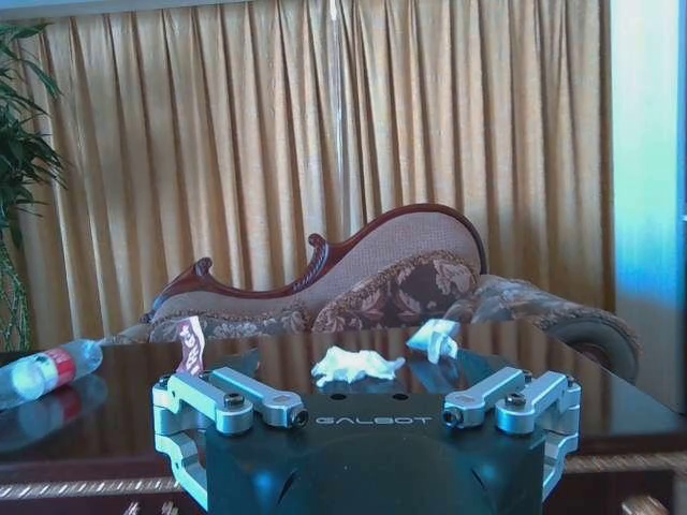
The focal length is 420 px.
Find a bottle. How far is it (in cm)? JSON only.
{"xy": [48, 371], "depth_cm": 63.6}
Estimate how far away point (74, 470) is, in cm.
45.9
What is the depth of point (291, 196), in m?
2.569
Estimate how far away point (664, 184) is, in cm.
178.0
